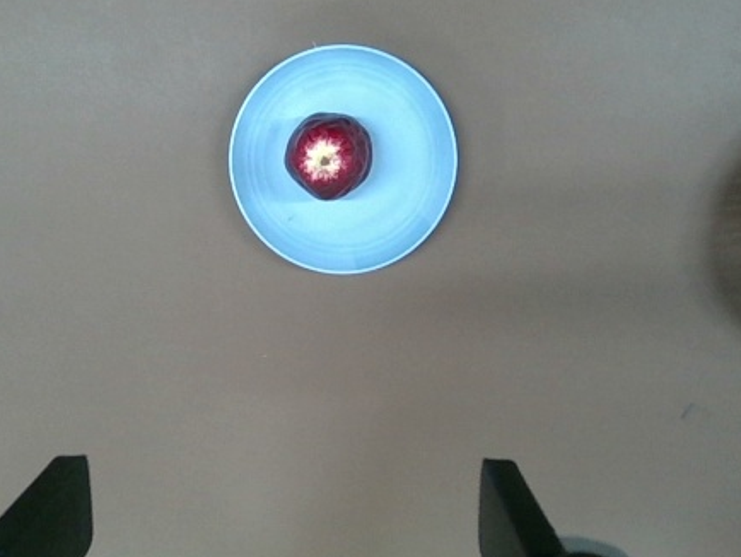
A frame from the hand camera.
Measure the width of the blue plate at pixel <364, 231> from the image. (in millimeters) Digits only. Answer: 199
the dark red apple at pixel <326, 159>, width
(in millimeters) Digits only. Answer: 67
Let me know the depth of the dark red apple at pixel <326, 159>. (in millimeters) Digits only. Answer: 517
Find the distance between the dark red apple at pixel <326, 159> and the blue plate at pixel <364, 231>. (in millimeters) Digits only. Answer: 106
